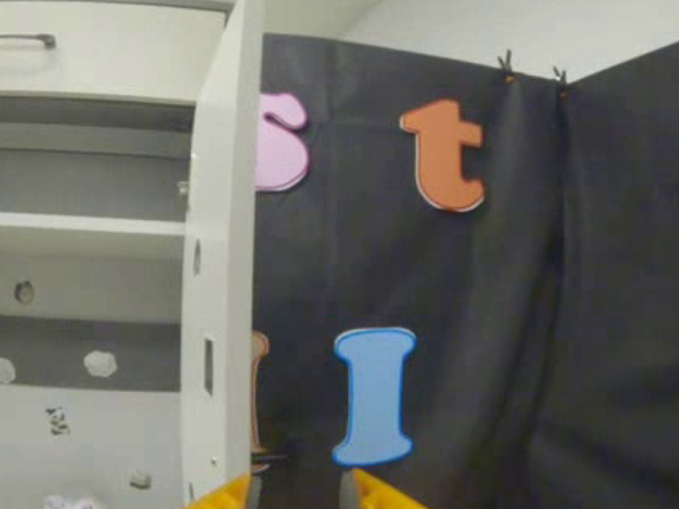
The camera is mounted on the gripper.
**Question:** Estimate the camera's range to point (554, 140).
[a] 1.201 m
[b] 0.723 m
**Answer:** a

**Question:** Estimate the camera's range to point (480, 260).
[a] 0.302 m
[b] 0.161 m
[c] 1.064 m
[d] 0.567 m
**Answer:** c

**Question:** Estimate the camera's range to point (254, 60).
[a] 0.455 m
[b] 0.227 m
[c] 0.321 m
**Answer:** c

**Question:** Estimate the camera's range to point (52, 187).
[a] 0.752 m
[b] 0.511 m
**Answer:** a

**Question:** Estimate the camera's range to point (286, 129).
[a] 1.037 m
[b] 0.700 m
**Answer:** a

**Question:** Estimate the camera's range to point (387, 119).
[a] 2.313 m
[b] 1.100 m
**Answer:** b

